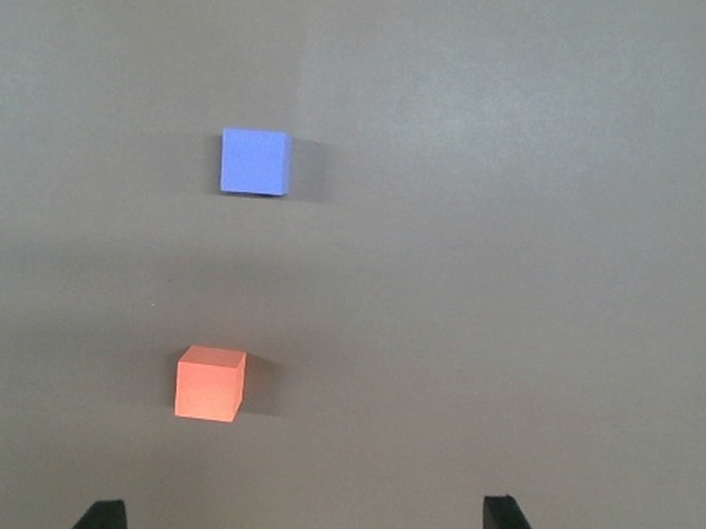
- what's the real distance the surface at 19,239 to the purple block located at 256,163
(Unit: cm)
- Around 29.4 centimeters
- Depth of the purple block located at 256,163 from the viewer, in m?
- Around 0.588 meters
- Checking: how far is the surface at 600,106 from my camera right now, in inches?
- Around 24.8 inches
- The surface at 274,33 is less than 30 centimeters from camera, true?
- No
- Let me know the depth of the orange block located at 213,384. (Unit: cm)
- Around 62.5 centimeters
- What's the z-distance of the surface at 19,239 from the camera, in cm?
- Around 66.2 centimeters
